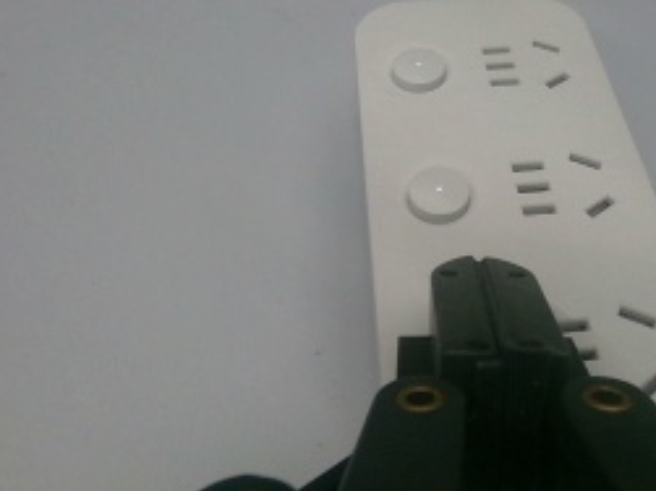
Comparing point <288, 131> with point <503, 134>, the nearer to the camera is point <503, 134>.
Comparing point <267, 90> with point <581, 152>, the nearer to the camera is point <581, 152>.
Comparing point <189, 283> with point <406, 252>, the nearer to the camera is point <406, 252>.
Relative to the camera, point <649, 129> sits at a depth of 7 inches.
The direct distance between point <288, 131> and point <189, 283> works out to 2 inches.
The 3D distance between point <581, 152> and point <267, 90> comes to 4 inches.
